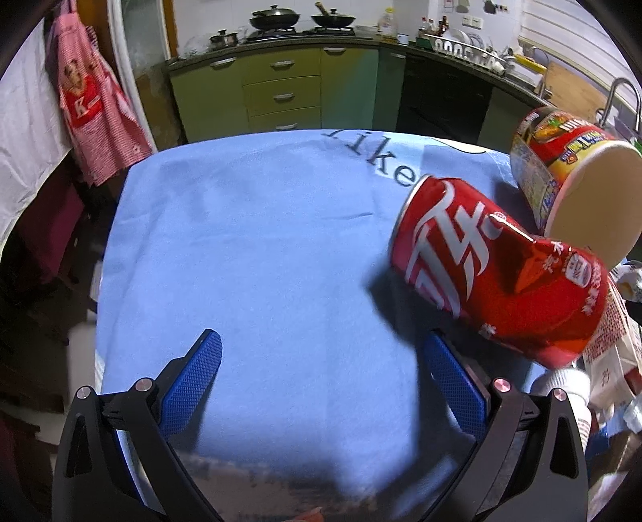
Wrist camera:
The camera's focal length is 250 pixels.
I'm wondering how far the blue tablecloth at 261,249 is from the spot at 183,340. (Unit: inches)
2.8
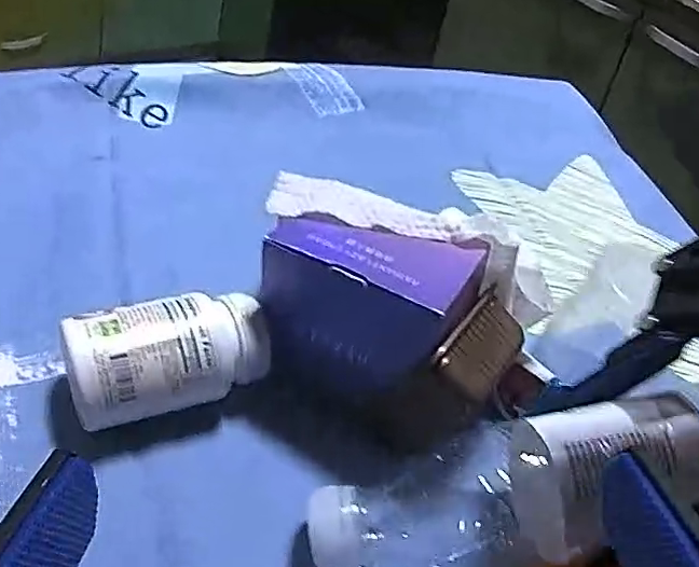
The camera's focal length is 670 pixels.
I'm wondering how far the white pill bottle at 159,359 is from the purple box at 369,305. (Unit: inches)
3.3
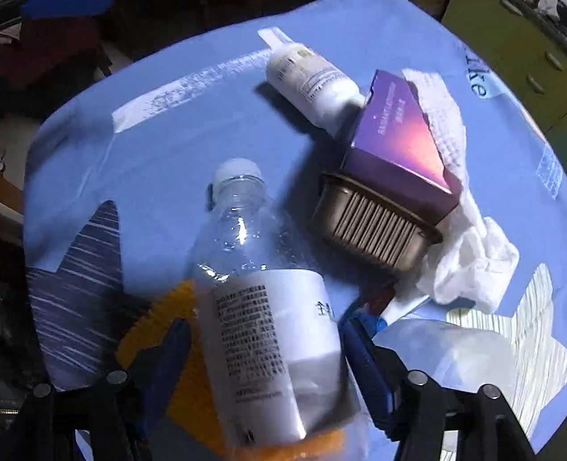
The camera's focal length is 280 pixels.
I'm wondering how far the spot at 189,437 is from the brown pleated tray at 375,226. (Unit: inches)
6.3
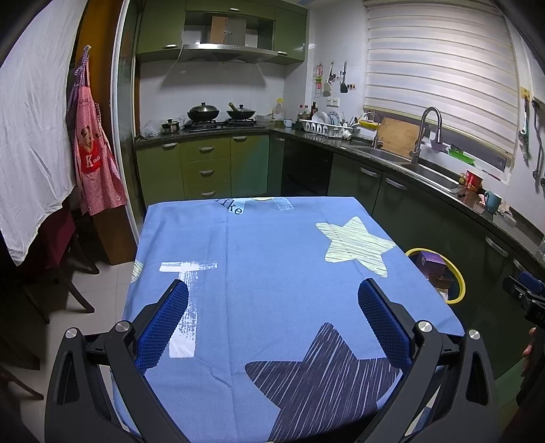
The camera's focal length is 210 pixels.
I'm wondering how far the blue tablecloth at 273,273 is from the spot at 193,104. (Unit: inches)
84.5
